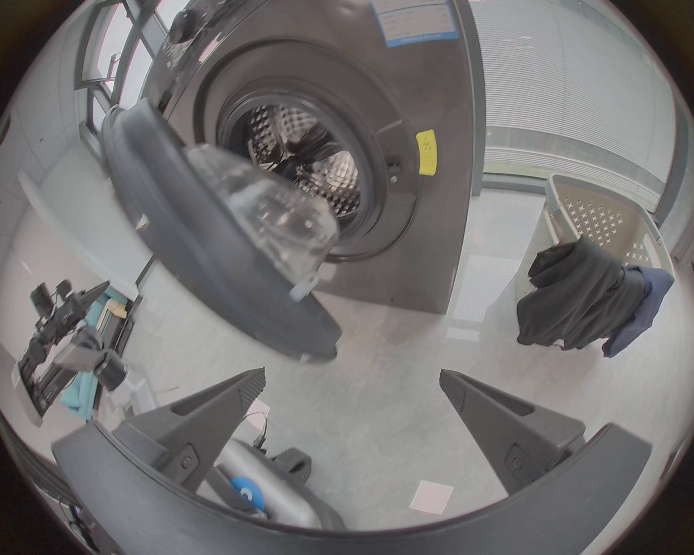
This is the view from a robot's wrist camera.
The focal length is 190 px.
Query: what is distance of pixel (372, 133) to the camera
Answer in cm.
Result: 19.5 centimeters
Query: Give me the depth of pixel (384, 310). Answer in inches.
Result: 24.5 inches
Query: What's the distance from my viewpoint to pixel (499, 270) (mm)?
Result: 545 millimeters
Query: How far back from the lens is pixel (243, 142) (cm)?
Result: 29.0 centimeters
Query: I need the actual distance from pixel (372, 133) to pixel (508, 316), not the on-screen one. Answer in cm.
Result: 60.5 centimeters
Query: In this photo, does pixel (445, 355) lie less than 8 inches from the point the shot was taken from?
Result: No
